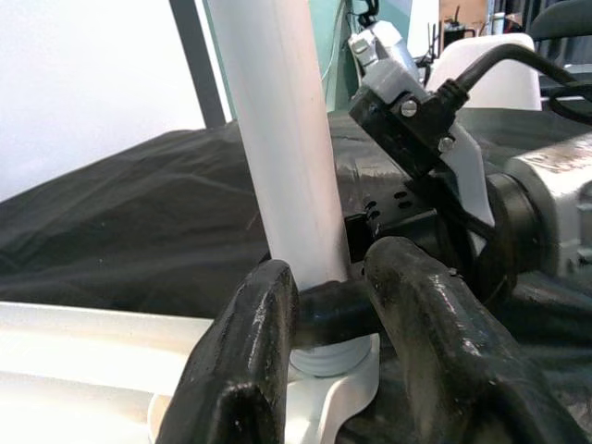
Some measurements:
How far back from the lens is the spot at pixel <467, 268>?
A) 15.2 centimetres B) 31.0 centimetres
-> A
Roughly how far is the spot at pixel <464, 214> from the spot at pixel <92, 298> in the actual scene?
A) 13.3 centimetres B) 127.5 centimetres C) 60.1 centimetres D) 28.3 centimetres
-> D
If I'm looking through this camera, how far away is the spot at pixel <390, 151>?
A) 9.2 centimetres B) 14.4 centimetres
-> B
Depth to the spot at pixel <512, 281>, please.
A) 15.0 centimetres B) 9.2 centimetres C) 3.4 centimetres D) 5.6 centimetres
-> A
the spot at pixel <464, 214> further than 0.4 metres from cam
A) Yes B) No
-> B
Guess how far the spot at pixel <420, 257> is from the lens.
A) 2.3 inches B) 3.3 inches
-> B
